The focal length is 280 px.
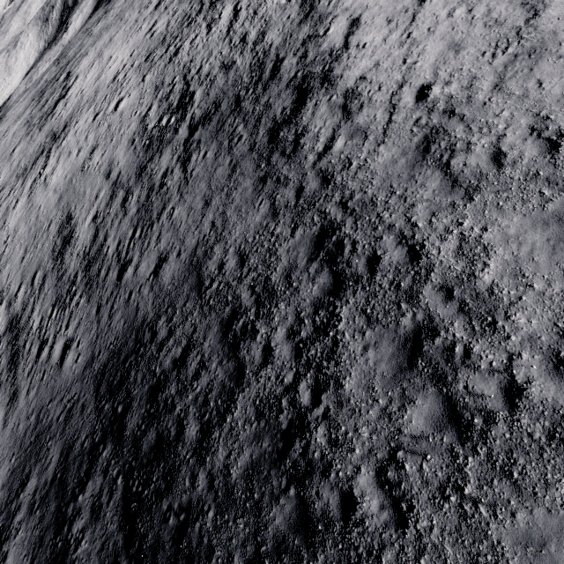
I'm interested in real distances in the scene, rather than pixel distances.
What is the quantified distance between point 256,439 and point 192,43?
26.3 metres

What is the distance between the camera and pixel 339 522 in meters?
6.18

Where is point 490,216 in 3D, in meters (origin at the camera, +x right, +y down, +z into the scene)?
(5.12, -1.61, 6.93)

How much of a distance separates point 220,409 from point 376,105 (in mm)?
11678

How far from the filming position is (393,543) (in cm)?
560

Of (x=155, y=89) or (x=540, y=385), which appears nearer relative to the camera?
(x=540, y=385)

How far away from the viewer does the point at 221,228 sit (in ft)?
38.6

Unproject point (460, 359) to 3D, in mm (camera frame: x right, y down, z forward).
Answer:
(3883, 1678, 6137)

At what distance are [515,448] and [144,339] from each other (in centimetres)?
1231

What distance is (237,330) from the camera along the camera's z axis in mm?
9492

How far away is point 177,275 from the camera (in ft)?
40.1

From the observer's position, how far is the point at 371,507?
236 inches

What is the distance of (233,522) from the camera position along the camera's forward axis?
7.45m

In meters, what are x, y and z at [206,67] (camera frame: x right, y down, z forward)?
(-4.82, -13.72, 18.03)

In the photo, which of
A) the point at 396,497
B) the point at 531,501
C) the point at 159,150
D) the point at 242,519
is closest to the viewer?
the point at 531,501

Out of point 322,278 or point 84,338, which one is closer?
point 322,278

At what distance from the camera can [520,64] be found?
8.20 meters

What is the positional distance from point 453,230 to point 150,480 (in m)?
12.1

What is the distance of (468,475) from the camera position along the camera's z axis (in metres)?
5.41

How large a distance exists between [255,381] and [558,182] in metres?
9.15

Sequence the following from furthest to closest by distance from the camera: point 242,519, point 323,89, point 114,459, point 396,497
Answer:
point 323,89 > point 114,459 > point 242,519 > point 396,497

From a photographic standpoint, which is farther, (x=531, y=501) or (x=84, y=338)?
(x=84, y=338)

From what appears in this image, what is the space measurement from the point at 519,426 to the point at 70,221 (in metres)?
25.2
